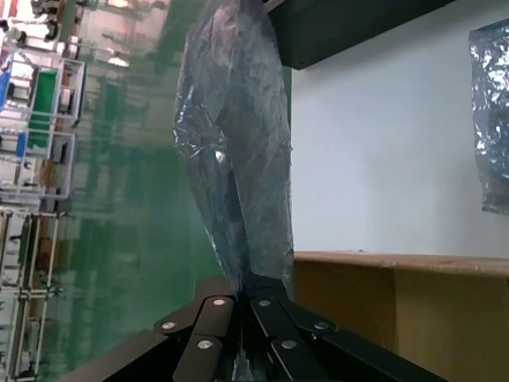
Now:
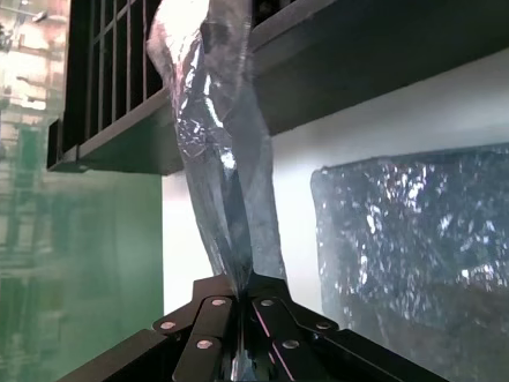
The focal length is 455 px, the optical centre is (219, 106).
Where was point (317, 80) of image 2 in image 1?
out of view
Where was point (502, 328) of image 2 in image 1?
out of view
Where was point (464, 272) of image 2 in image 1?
out of view
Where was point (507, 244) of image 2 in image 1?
out of view
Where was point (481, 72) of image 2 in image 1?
out of view
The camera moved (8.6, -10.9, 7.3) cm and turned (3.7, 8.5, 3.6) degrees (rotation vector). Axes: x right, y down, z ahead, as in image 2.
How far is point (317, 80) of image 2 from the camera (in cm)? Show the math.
Same point in image 1: out of view, so can't triangulate
Depth ≈ 31.7 cm
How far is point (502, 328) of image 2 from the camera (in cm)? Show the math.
Same point in image 1: out of view, so can't triangulate
Depth ≈ 26.4 cm
